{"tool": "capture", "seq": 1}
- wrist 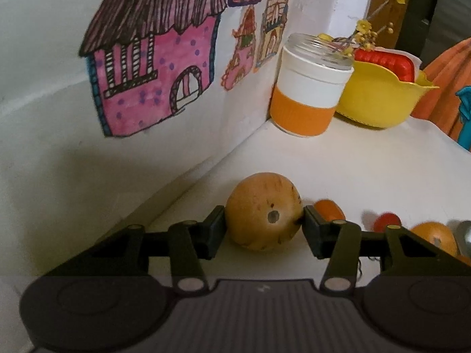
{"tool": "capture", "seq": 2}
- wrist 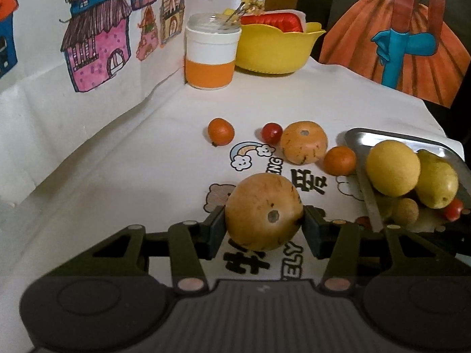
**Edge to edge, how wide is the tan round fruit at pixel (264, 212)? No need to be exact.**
5 cm

